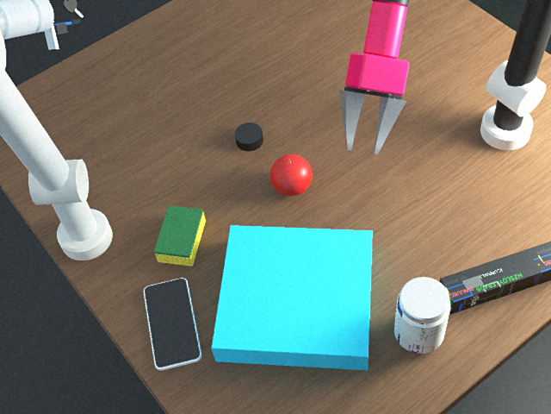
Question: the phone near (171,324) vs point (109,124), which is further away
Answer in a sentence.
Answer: Of the phone near (171,324) and point (109,124), the more distant from the viewpoint is point (109,124).

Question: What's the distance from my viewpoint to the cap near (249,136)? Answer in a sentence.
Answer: Looking through the camera, the cap near (249,136) is about 1.47 m away.

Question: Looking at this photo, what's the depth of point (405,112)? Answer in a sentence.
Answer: In camera coordinates, point (405,112) has a depth of 1.51 m.

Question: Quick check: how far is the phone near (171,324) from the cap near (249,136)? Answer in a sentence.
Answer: distance from the phone near (171,324) to the cap near (249,136) is roughly 0.39 m

